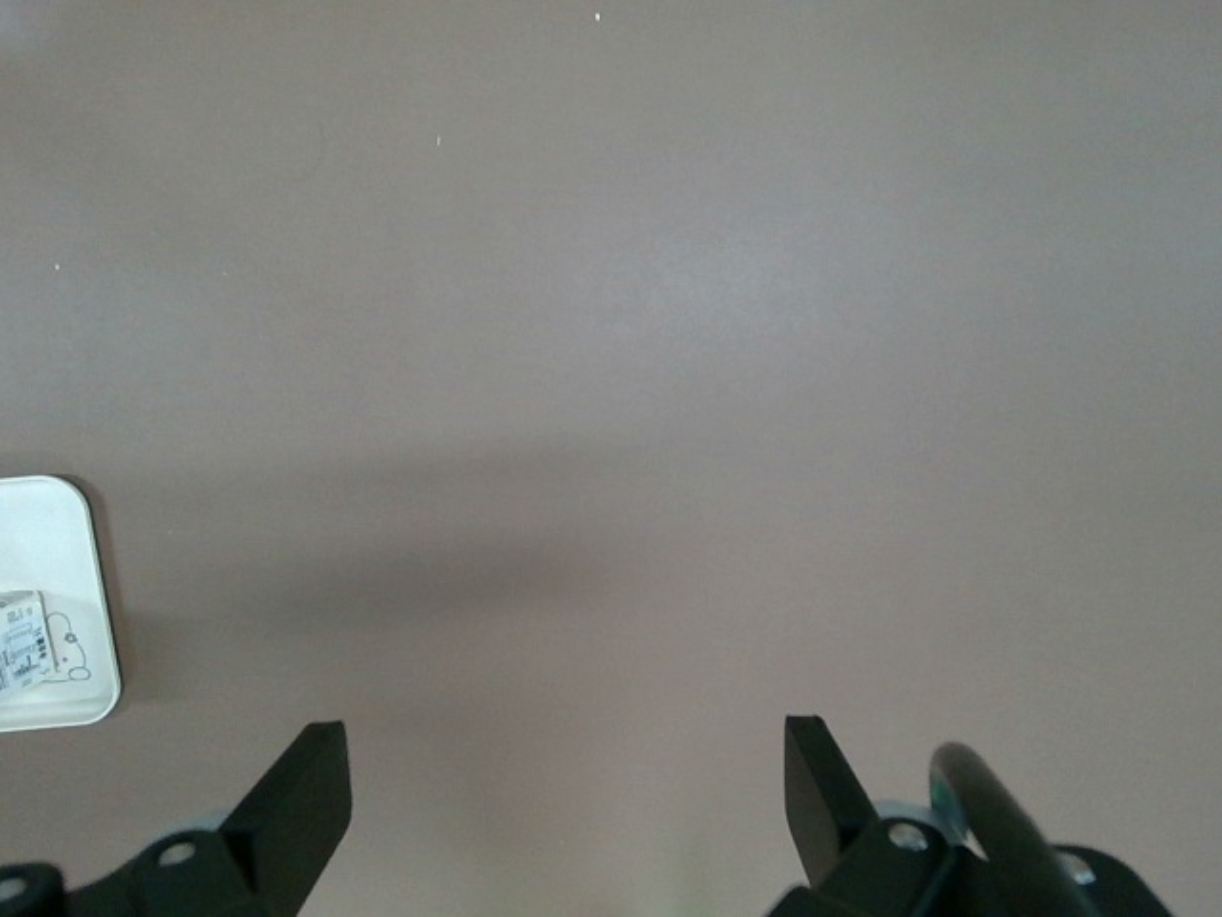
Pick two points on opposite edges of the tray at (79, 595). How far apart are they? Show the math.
Physical span ≈ 21.9 cm
Opposite edges: (60, 478), (60, 725)
Apparent span = 725 - 478 = 247 px
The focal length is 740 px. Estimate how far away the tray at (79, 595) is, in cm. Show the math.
Depth = focal length × physical span / apparent span = 740 × 21.9 / 247 = 65.6 cm
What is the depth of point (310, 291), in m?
0.596
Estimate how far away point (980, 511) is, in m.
0.629
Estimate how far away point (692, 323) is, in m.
0.603
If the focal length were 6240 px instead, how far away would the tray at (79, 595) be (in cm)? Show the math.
Depth = focal length × physical span / apparent span = 6240 × 21.9 / 247 = 553.3 cm
